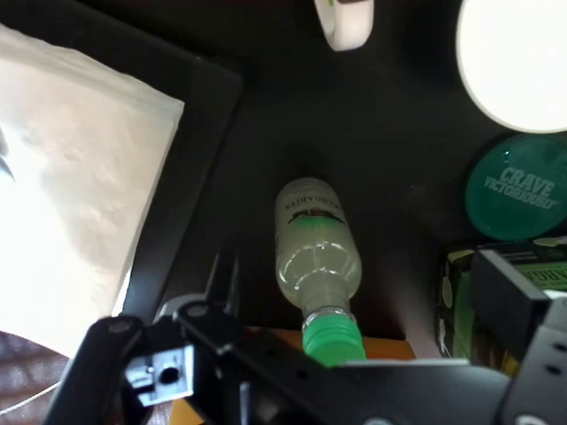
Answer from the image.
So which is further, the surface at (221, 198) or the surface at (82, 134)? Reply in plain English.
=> When the surface at (221, 198) and the surface at (82, 134) are compared by camera distance, the farther is the surface at (221, 198).
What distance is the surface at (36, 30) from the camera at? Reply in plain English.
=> The distance between the camera and the surface at (36, 30) comes out to 23.9 centimeters.
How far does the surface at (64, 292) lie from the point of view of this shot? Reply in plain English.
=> The surface at (64, 292) sits 25.7 centimeters from the camera.
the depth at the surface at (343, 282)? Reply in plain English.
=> From where the picture was taken, the surface at (343, 282) is about 22.2 centimeters away.
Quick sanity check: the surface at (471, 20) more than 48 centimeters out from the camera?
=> No
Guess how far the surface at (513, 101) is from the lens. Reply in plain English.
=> The camera sees the surface at (513, 101) at a depth of 23.1 centimeters.
